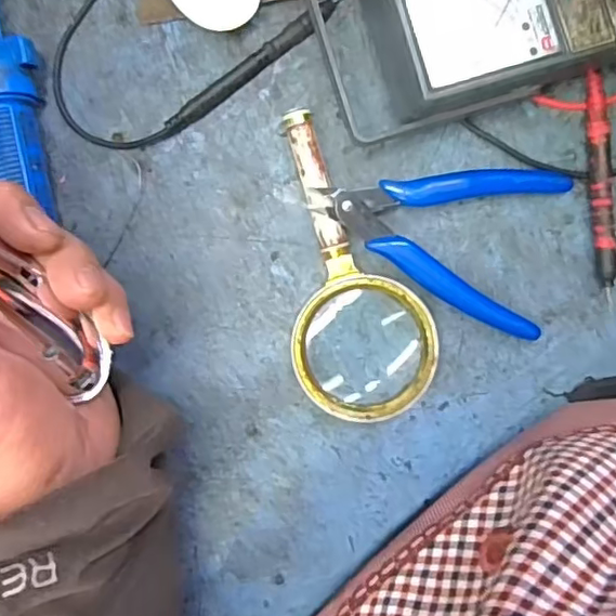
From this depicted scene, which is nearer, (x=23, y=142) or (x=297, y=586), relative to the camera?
(x=23, y=142)

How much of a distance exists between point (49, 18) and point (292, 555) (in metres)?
0.293

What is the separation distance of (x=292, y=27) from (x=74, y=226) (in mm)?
146

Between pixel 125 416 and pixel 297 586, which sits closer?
pixel 125 416

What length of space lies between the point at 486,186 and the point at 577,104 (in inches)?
2.47

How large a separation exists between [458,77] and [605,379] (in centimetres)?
16.7

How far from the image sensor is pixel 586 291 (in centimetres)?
32.0

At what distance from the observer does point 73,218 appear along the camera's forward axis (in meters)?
0.311

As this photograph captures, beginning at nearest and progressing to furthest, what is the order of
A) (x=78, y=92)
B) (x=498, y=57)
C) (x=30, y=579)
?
(x=30, y=579), (x=498, y=57), (x=78, y=92)

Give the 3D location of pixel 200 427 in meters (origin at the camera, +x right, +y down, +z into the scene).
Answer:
(-0.053, 0.056, 0.319)

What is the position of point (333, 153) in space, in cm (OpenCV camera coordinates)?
(1.2, -7.8, 31.2)

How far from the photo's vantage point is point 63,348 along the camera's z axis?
0.755 ft

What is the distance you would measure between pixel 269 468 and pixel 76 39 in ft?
0.767

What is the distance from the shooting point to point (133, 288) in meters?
0.315

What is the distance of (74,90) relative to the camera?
30.6 cm

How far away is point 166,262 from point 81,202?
52 millimetres

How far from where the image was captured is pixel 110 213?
0.311 meters

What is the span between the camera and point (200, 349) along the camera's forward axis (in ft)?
1.039

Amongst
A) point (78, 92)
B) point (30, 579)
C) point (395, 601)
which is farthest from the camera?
point (78, 92)

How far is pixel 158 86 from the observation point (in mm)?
307

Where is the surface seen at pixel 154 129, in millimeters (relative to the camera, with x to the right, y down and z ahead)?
(-77, -90, 309)

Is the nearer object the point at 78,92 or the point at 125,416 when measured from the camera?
the point at 125,416

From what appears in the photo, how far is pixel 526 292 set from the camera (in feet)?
1.047
